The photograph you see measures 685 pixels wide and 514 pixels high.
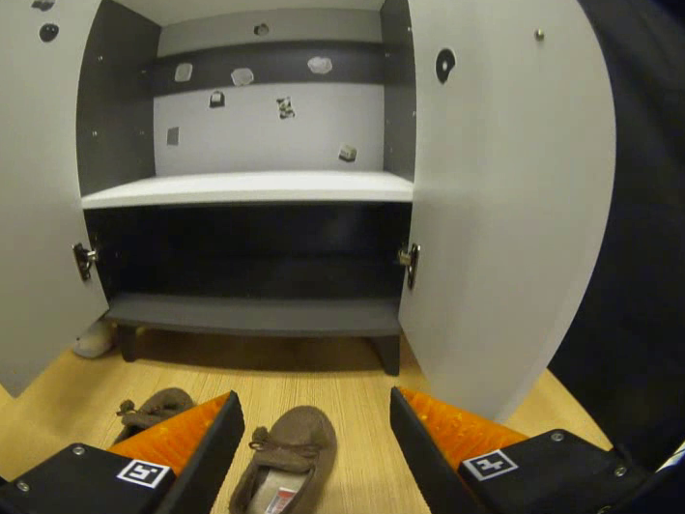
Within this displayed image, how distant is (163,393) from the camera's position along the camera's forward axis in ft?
1.102

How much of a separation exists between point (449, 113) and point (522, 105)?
110 millimetres

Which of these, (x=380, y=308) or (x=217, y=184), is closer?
(x=217, y=184)

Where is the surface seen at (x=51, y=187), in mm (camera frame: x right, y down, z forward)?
(-357, -97, 244)

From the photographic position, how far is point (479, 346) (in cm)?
22.4

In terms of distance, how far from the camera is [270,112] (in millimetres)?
559

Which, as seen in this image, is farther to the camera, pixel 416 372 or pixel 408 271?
pixel 416 372

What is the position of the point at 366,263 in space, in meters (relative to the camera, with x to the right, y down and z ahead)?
(0.050, 0.015, 0.627)

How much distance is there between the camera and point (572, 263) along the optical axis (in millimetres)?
132

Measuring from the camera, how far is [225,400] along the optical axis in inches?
5.16

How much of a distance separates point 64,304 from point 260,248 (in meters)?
0.416

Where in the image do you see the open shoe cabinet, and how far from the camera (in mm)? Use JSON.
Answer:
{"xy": [254, 315], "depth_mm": 425}

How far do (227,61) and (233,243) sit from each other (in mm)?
460

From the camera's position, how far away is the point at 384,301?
1.586 feet

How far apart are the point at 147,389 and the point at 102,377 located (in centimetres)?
10.2

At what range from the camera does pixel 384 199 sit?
36.7 cm

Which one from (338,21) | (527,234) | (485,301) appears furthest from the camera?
(338,21)

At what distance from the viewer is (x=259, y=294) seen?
0.482m
